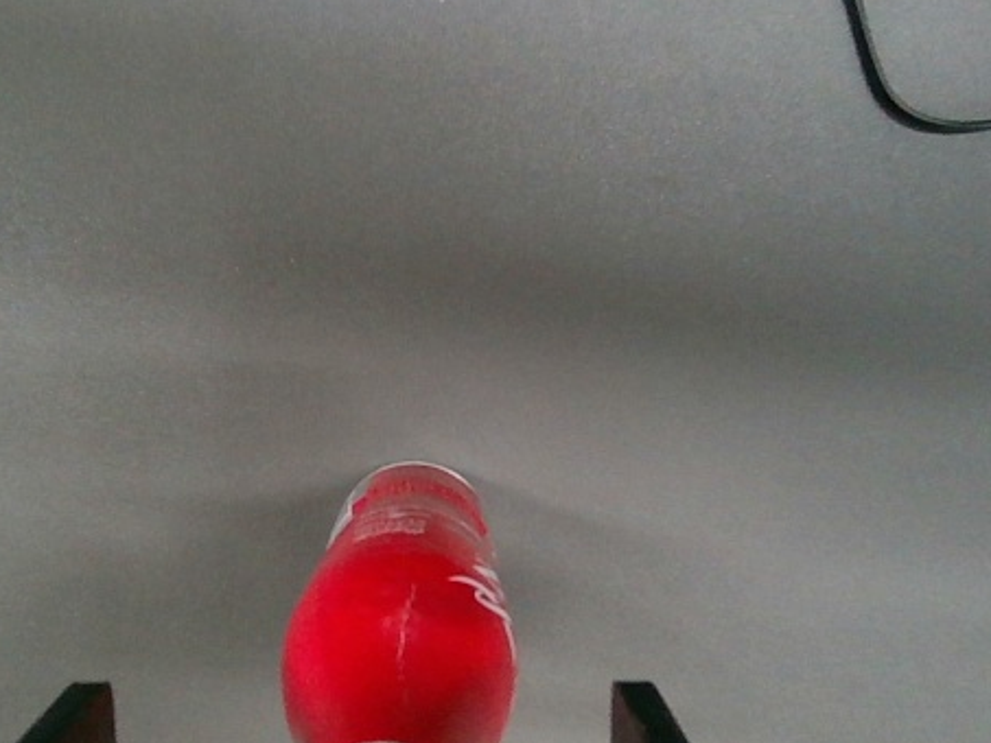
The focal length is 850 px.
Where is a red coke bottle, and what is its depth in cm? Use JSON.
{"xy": [399, 647], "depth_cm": 15.5}
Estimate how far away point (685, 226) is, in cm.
28.1
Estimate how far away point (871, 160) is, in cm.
27.7
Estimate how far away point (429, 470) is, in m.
0.282
